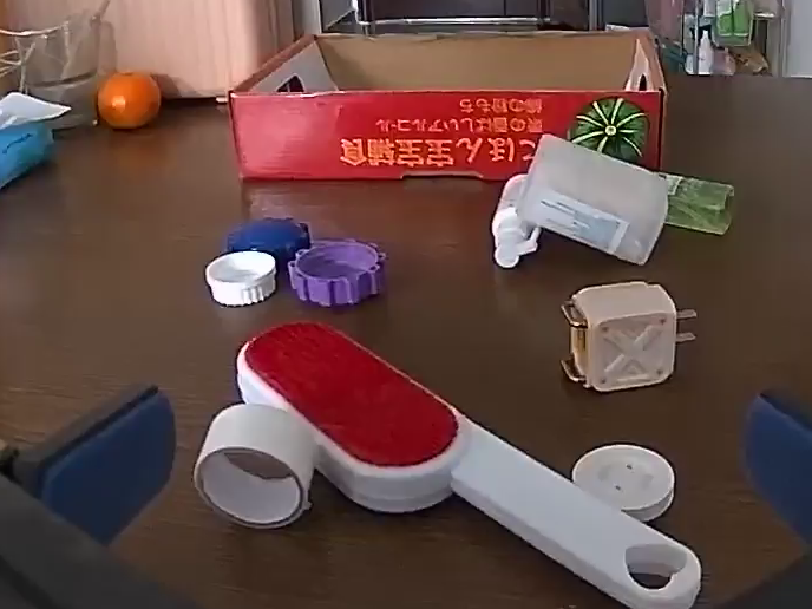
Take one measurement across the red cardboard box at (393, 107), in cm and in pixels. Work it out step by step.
Physical size ≈ 32.5 cm
Edge pixels: (230, 110), (663, 104)
Size in pixels = √((663 - 230)² + (110 - 104)²) = 433 px
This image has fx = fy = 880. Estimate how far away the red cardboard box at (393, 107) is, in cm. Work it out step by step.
Depth = focal length × physical size / size in pixels = 880 × 32.5 / 433 = 66.1 cm
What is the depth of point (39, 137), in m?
0.727
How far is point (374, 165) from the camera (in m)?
0.664
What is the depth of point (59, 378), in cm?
42.0
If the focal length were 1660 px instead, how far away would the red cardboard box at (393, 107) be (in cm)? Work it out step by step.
Depth = focal length × physical size / size in pixels = 1660 × 32.5 / 433 = 124.6 cm
